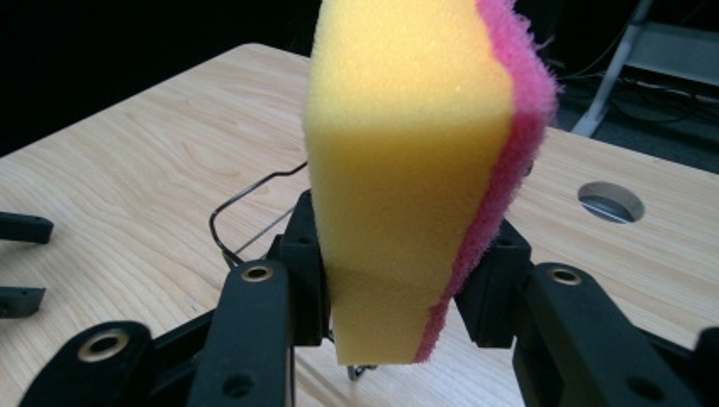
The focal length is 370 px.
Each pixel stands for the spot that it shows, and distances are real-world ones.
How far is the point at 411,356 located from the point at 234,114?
0.408 meters

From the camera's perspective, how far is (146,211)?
334mm

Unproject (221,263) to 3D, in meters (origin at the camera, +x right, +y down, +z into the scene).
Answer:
(-0.107, 0.047, 0.287)

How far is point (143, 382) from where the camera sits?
5.6cm

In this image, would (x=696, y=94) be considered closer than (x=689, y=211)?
No

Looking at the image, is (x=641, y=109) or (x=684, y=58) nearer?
(x=684, y=58)

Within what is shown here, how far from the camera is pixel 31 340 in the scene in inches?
9.89

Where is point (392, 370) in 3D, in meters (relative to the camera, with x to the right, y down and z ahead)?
(0.020, 0.101, 0.222)

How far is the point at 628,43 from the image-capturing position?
1220 mm

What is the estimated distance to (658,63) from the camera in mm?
1235

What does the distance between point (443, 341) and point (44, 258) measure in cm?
32.3

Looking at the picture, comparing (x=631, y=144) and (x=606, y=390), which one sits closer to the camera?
(x=606, y=390)

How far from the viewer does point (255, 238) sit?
0.302 metres

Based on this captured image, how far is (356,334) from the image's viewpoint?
89 millimetres

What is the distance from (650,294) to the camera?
0.248 meters

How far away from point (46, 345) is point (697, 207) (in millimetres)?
500

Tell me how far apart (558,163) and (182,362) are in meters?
0.364
